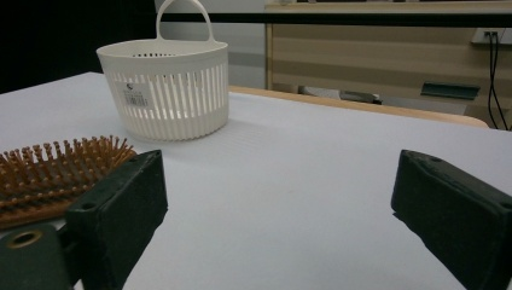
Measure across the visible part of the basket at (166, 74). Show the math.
True size ≈ 14.1 cm
Edges: (112, 94), (226, 53)
Size in pixels = √((226 - 112)² + (94 - 53)²) = 121 px
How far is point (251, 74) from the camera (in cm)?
155.3
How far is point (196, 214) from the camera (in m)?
0.209
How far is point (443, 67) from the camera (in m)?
1.160
